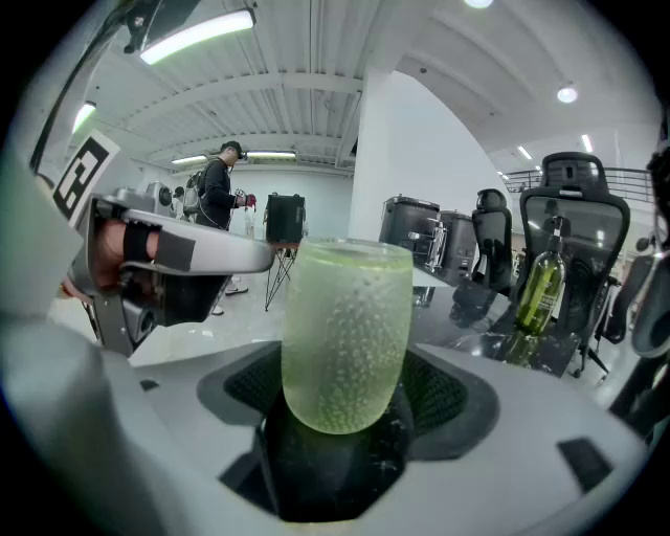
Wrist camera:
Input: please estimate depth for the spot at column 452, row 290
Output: ~328mm
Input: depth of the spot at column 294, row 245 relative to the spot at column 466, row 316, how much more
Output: ~1354mm
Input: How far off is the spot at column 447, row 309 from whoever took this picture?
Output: ~224mm
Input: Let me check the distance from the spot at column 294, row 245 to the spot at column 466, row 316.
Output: ~1520mm
